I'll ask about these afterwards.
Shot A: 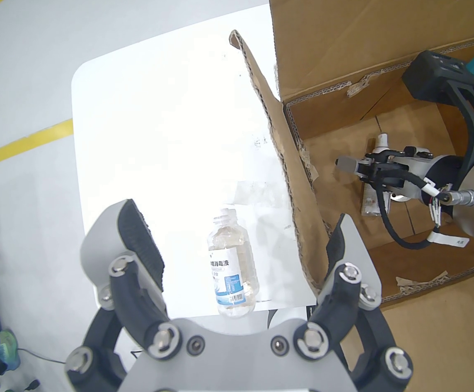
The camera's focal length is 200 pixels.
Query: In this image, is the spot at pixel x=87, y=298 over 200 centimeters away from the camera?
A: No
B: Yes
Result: A
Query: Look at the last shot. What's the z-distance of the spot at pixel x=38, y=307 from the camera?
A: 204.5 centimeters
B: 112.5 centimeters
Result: B
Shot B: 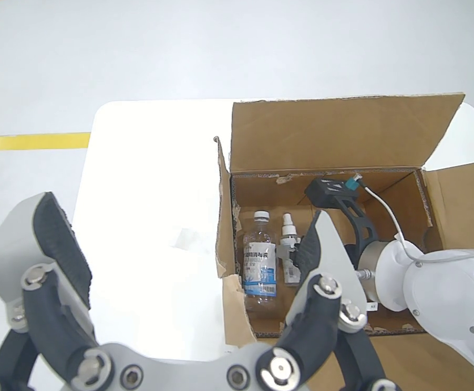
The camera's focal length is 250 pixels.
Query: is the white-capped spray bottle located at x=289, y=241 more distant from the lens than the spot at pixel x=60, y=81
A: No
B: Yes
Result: A
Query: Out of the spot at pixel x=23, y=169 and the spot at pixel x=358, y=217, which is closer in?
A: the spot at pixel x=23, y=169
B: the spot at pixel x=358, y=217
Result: B
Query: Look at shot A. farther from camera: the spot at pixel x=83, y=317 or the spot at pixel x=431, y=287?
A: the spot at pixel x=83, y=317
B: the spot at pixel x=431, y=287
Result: A
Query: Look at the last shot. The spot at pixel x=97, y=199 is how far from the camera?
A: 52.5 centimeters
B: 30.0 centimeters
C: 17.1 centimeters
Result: A
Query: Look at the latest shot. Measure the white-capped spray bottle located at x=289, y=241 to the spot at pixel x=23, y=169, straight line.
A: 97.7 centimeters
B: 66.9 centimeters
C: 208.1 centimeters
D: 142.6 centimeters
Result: D
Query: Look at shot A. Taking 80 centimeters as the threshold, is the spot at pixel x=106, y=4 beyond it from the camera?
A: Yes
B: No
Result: A
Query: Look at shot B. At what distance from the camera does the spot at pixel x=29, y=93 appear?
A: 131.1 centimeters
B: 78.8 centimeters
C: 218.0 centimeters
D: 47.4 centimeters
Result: A
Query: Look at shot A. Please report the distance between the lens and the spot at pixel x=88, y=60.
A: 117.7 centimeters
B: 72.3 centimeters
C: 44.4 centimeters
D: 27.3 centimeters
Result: A
